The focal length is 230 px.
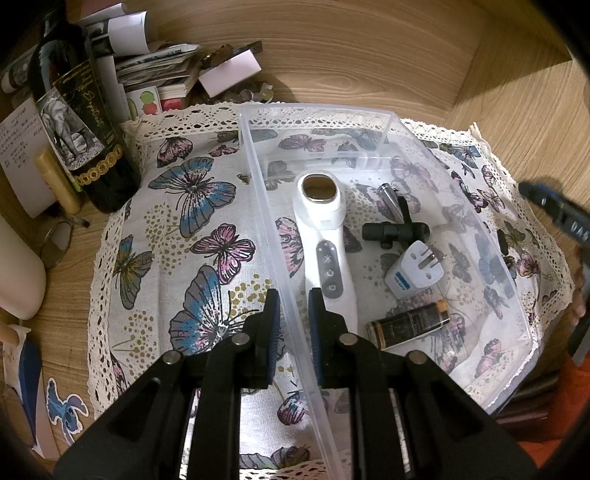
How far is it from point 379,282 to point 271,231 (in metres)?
0.110

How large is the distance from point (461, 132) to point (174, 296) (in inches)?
21.08

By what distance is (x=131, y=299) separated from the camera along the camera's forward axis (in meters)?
0.140

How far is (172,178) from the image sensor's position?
20.6cm

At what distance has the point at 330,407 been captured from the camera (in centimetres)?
11.9

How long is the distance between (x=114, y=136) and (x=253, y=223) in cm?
16.7

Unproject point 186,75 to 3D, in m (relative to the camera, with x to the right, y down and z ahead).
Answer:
(-0.110, -0.166, 0.166)

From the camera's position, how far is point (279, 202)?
20.5 cm

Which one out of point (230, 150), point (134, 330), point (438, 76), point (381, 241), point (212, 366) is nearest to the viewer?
point (212, 366)

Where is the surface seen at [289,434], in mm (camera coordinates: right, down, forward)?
(-3, 123, 104)

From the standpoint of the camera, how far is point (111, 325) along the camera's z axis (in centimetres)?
12.5

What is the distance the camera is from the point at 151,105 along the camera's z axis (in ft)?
0.579

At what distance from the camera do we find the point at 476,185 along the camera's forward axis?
0.280m

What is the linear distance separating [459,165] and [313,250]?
327 millimetres

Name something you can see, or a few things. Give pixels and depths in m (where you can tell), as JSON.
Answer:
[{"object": "white plug adapter", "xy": [413, 271], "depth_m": 0.149}, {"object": "clear plastic bin", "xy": [502, 266]}, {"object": "dark wine bottle", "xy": [79, 122]}, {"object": "gold cap", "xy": [442, 306], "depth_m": 0.152}, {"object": "butterfly-print cloth", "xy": [192, 229], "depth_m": 0.179}, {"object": "wooden desk", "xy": [369, 55], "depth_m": 0.266}]

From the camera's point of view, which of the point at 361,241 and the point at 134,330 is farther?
the point at 361,241

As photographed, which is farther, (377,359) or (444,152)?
(444,152)

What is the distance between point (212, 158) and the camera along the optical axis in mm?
223
